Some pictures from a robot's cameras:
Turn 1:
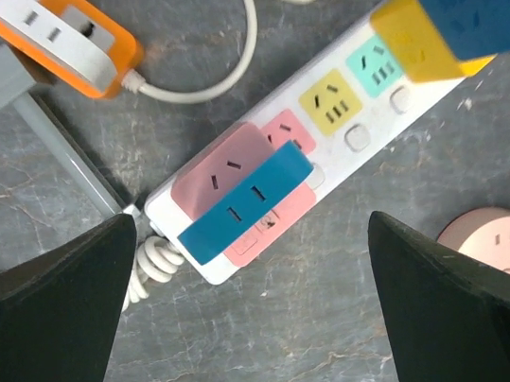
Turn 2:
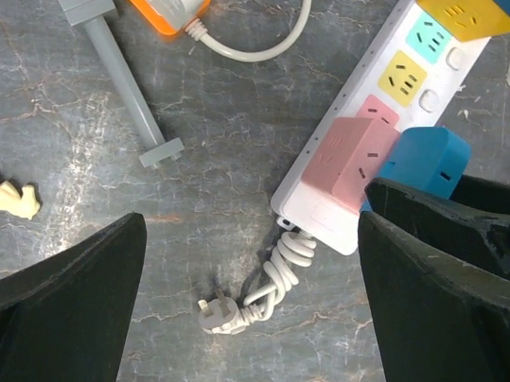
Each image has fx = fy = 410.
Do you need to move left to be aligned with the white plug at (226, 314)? Yes
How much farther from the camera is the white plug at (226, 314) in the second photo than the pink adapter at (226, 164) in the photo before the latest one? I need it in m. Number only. 0.119
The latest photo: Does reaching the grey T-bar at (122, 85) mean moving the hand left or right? left
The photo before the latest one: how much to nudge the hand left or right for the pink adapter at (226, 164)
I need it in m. 0.012 to the left
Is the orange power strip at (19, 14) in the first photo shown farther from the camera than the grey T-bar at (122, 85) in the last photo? No
